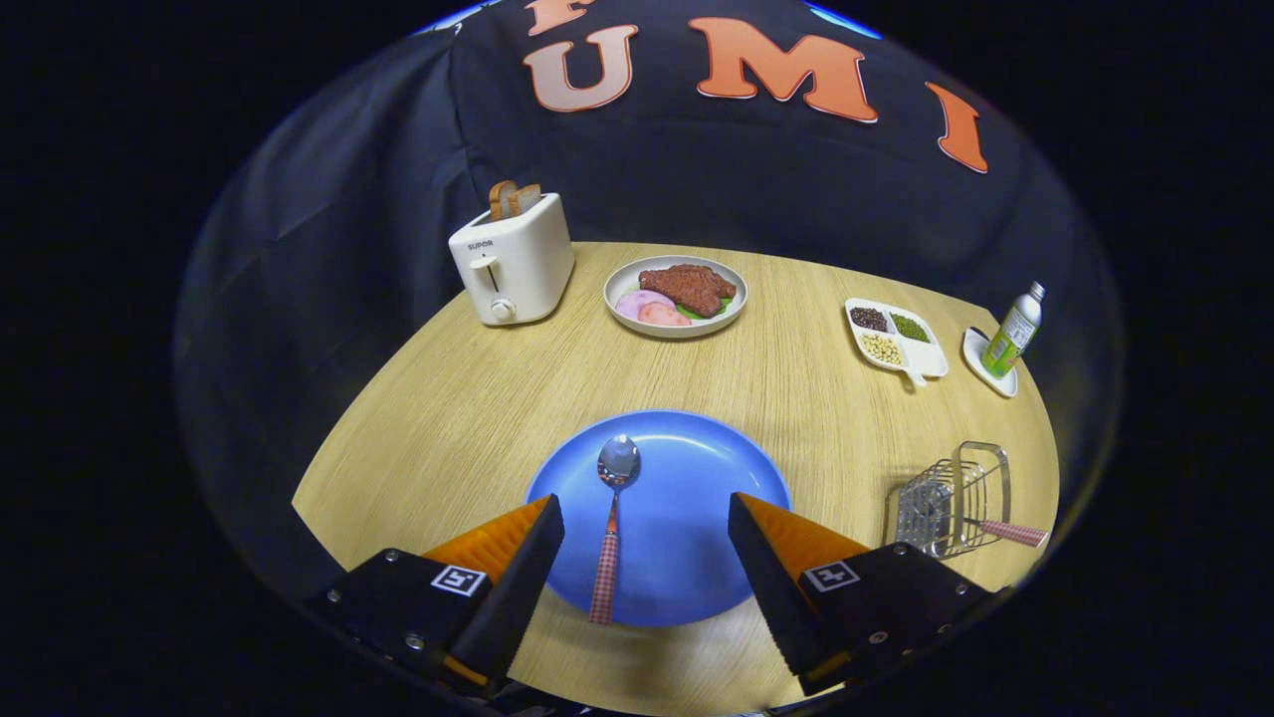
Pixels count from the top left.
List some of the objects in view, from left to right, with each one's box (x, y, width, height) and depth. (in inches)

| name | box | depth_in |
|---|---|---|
| white toaster | [449, 193, 125, 133] | 15.1 |
| bread slice | [489, 180, 29, 41] | 15.4 |
| bread slice | [510, 184, 31, 32] | 15.5 |
| blue plate | [528, 410, 263, 216] | 8.1 |
| spoon with checkered handle | [589, 434, 51, 190] | 10.4 |
| small white plate | [602, 255, 146, 84] | 19.7 |
| cooked steak | [639, 264, 98, 54] | 17.5 |

